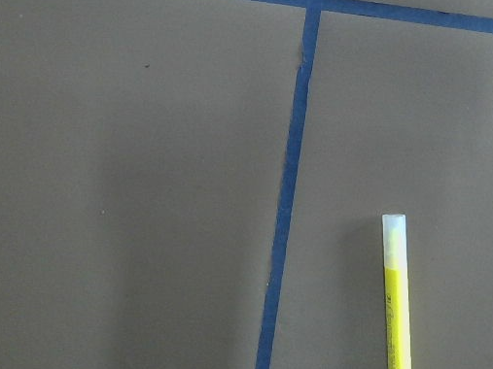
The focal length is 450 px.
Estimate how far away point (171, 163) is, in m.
0.316
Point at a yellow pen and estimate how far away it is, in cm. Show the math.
Position in the image: (395, 229)
Edge pixels: (385, 305), (408, 304)
Size in the image = √((408 - 385)² + (305 - 304)²) = 23 px
Real size ≈ 1.6 cm
Depth = focal length · real size / size in the image = 450 · 1.6 / 23 = 31.3 cm
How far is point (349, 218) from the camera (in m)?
0.316
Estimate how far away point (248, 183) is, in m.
0.316
